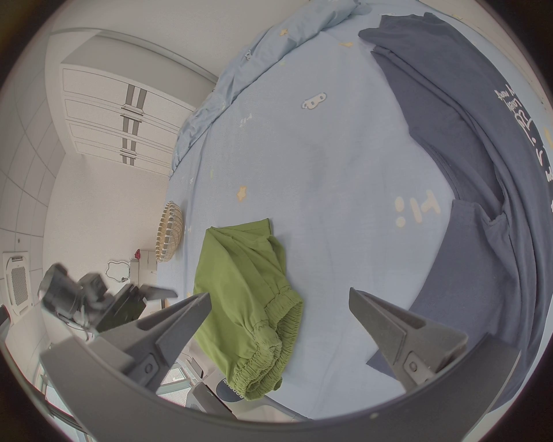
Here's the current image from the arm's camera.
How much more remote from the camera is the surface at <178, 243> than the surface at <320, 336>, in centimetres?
Approximately 39.4 cm

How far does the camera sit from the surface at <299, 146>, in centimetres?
Approximately 23.6 cm

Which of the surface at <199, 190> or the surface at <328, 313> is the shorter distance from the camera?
The surface at <328, 313>

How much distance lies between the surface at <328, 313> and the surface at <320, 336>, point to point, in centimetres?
Approximately 3.5 cm

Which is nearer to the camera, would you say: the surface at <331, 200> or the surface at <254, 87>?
The surface at <331, 200>

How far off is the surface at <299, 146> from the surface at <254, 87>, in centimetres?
Approximately 39.2 cm

